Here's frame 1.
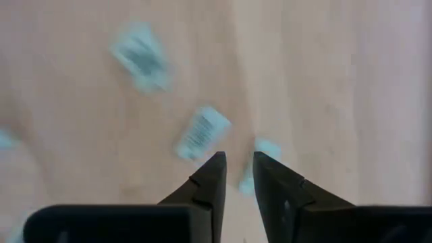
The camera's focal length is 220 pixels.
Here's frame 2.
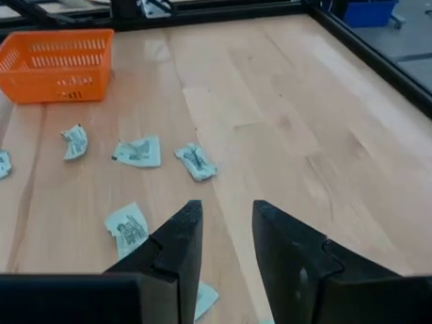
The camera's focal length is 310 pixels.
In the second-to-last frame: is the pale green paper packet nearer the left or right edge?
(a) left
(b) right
a

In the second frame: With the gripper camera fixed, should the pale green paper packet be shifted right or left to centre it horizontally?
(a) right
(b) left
a

